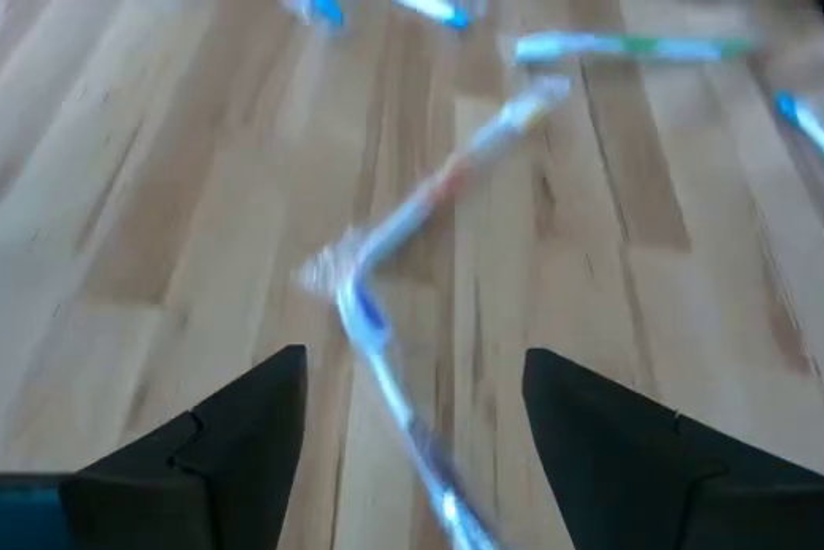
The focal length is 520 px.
Q: From the camera's perspective, if the gripper moves sideways to knock the teal white-capped tube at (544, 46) aside, is the gripper side closest to the teal white-capped tube its right or left?
A: right
Q: To keep clear of the teal white-capped tube, which way should the gripper head, left or right, from the camera's view?
A: left
